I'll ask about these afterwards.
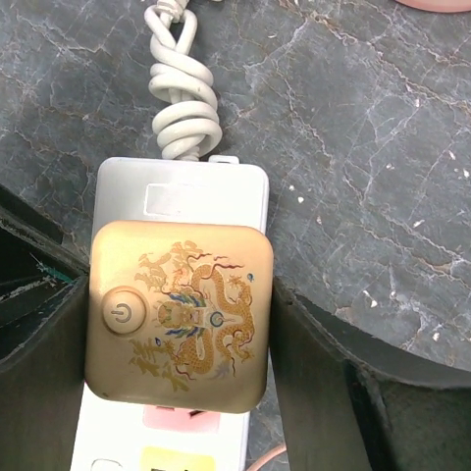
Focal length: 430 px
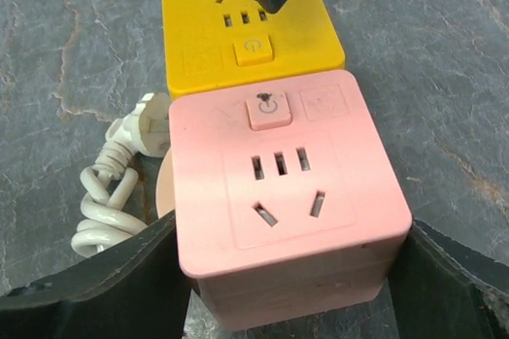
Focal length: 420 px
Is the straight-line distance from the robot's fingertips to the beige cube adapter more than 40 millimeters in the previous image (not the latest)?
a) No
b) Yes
a) No

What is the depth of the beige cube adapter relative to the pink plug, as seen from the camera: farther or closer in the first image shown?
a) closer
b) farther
a) closer

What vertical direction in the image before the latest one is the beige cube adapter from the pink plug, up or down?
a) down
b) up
b) up

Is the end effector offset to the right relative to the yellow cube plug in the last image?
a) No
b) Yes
b) Yes

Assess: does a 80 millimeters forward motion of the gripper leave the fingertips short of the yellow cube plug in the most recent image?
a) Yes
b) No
b) No

